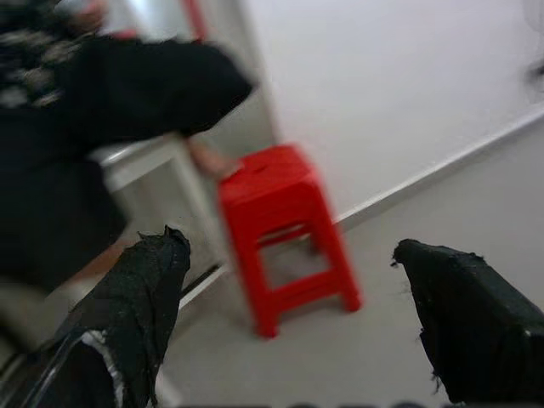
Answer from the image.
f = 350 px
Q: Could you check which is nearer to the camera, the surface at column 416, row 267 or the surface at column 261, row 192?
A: That's the surface at column 416, row 267.
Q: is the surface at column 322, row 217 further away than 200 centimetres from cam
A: nope
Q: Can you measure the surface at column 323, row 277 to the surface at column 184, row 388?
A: ~46.5 centimetres
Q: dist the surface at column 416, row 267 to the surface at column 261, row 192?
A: That's roughly 74.2 centimetres.
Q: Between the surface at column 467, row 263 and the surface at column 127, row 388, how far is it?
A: Estimated: 7.6 centimetres.
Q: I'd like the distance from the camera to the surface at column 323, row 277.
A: That's 95.4 centimetres.
